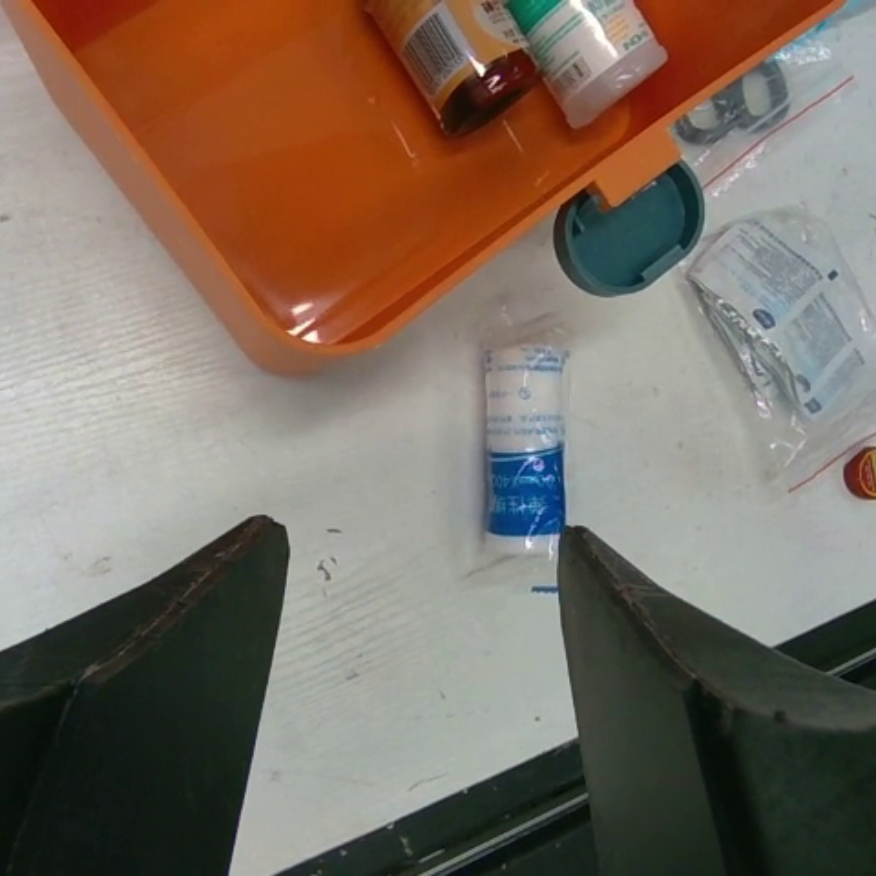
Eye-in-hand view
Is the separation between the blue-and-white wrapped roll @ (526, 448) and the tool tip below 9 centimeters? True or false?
False

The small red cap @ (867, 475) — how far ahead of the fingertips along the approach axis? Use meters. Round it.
0.15 meters

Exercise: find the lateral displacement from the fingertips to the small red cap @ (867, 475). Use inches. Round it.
Right 8 inches

